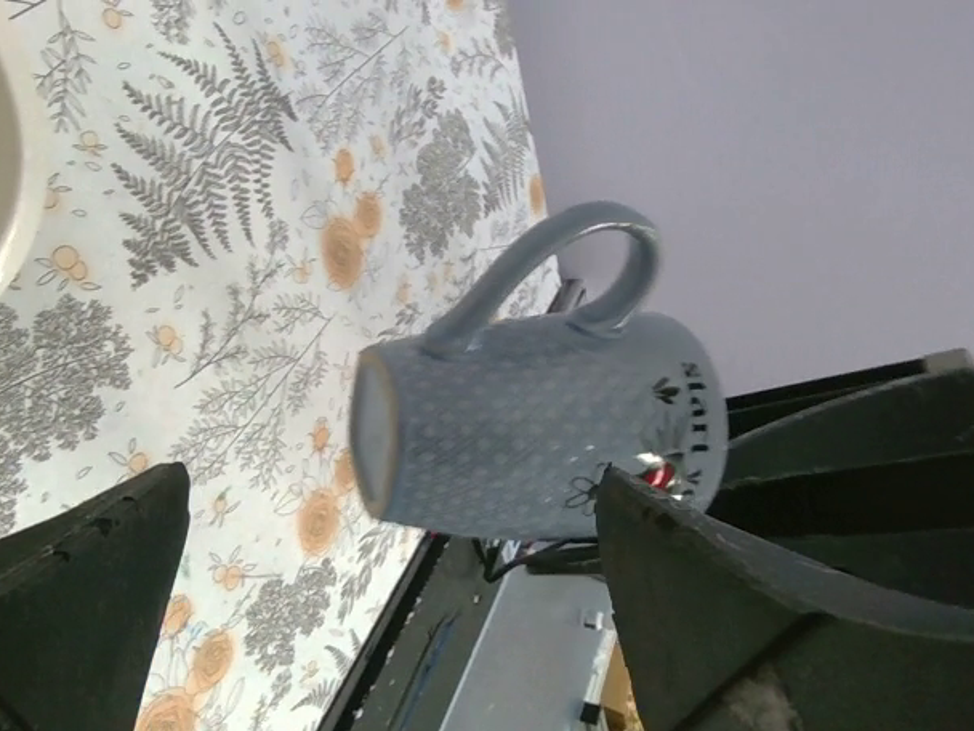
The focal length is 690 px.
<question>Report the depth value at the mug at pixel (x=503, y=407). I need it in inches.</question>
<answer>That's 6.6 in.</answer>
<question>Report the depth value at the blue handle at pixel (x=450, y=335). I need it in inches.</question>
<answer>That's 6.8 in.</answer>
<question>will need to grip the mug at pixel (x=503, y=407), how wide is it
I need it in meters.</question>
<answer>It measures about 0.097 m.</answer>
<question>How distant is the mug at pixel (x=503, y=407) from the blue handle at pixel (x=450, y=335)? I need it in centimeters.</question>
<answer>My estimate is 2.2 cm.</answer>
